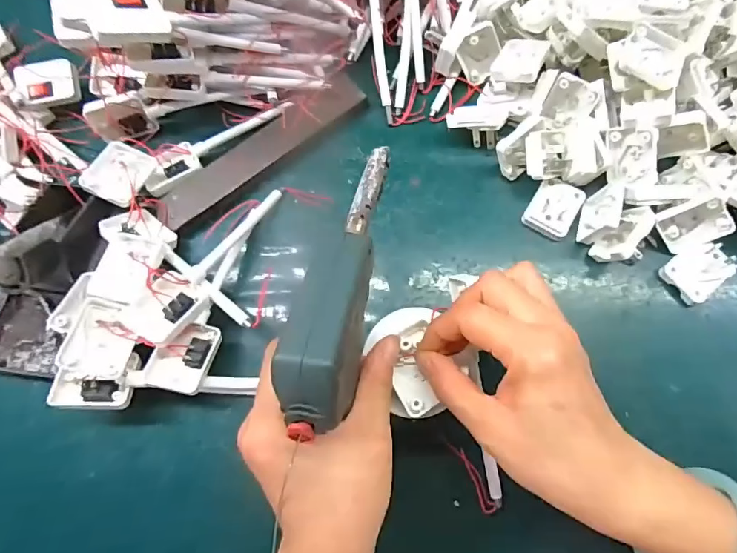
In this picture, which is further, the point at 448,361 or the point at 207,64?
the point at 207,64

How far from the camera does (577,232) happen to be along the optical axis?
1.190 feet

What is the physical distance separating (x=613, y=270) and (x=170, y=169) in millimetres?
381

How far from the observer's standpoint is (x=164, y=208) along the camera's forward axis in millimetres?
407

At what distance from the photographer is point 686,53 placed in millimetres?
322

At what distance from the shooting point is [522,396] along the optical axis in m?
0.22

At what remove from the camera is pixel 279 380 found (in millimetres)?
203

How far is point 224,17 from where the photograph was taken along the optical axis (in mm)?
359

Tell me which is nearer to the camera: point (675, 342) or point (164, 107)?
point (675, 342)

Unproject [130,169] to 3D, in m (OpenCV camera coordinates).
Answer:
(-0.194, -0.090, 0.400)

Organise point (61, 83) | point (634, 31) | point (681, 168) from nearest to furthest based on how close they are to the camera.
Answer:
point (634, 31) < point (681, 168) < point (61, 83)

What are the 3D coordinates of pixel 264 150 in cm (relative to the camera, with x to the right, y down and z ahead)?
(-8.8, -10.9, 40.4)

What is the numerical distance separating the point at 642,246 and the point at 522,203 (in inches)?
4.08

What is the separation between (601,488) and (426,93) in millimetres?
342

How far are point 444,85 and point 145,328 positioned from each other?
311mm

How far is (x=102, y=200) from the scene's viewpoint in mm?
396

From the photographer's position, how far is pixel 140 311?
0.35m

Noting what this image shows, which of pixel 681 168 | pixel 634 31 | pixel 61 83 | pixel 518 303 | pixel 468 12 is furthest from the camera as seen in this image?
pixel 61 83

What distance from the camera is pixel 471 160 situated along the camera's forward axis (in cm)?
38.9

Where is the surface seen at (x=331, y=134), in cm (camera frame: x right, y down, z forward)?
(-3.1, -12.8, 41.1)

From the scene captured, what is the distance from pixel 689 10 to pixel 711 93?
0.07 meters

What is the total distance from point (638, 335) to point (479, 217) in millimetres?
153
